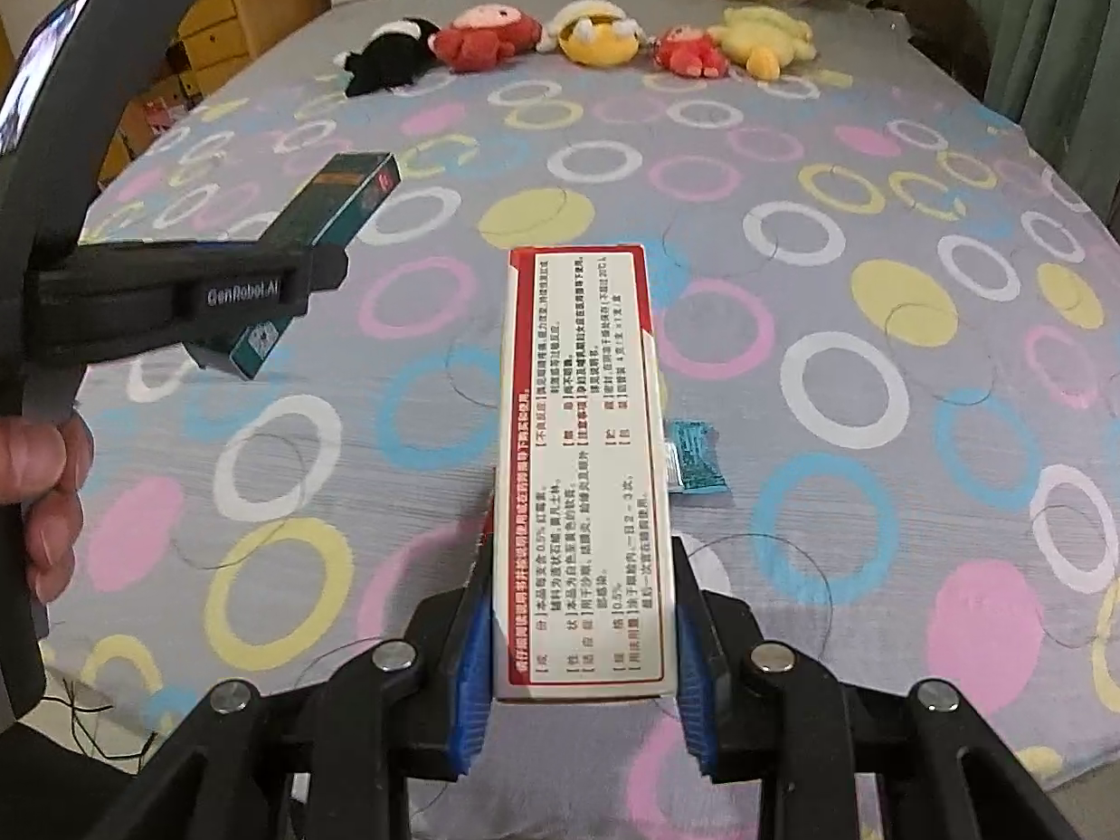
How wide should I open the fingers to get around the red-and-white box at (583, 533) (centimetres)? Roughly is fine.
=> 3 centimetres, roughly.
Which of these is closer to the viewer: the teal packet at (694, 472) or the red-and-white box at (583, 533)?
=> I'd say the red-and-white box.
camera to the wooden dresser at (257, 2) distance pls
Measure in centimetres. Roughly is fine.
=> The wooden dresser at (257, 2) sits about 114 centimetres away.
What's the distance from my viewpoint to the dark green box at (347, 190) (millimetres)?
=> Approximately 207 millimetres.
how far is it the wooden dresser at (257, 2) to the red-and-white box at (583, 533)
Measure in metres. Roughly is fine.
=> 1.98 metres or so.
